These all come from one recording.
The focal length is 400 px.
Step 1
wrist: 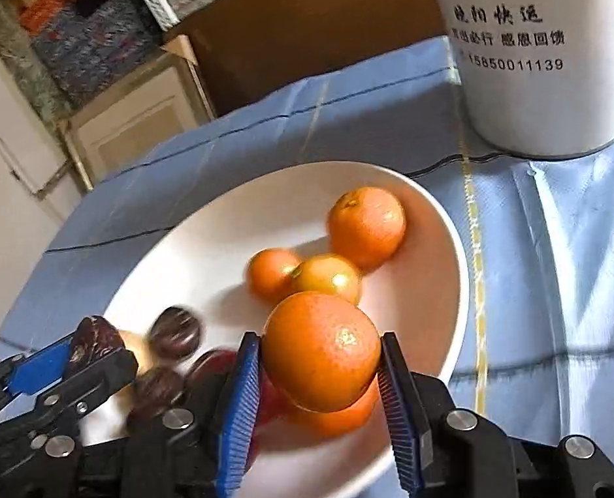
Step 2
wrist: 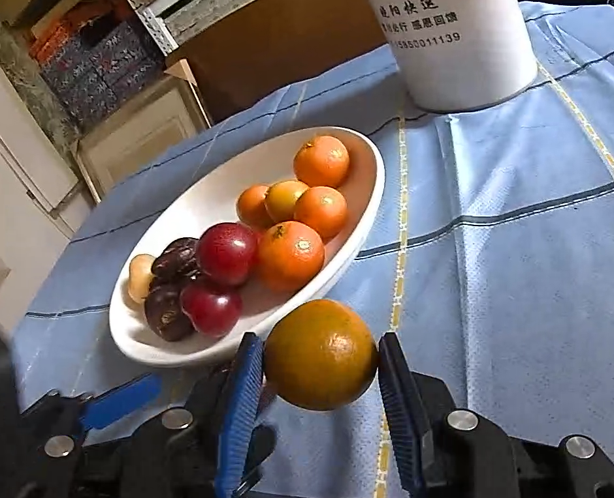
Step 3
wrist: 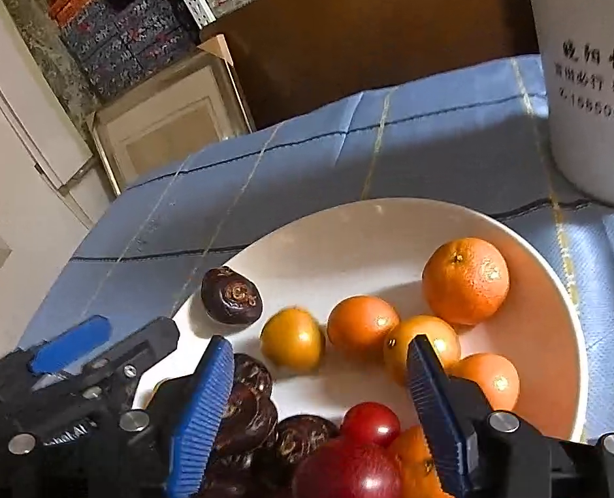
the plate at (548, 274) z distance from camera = 17.4 cm
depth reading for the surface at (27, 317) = 108.9 cm
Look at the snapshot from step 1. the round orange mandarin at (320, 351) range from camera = 10.6 cm
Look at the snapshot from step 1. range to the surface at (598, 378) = 13.9 cm
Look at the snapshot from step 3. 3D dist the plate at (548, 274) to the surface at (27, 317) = 140.9 cm
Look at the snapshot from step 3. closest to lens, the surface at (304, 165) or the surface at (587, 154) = The surface at (587, 154)
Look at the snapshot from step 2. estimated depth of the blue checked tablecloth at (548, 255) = 19.1 cm
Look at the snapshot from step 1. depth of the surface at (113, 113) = 118.7 cm
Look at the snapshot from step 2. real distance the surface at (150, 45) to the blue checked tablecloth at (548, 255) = 143.1 cm
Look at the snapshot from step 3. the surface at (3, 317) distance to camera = 100.8 cm
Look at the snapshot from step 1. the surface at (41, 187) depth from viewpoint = 124.8 cm
